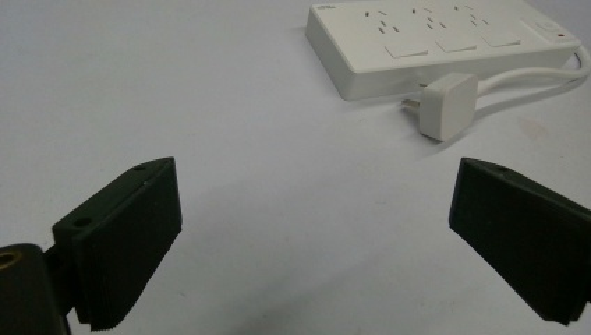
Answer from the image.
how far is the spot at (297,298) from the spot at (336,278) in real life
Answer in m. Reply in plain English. About 0.020 meters.
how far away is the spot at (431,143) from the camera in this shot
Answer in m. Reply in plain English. I'd say 0.195 meters.
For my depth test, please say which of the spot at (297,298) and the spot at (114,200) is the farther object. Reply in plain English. The spot at (297,298) is more distant.
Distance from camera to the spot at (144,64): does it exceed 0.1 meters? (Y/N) Y
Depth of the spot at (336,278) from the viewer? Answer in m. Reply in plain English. It's 0.138 meters away.
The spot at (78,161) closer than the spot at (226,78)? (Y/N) Y
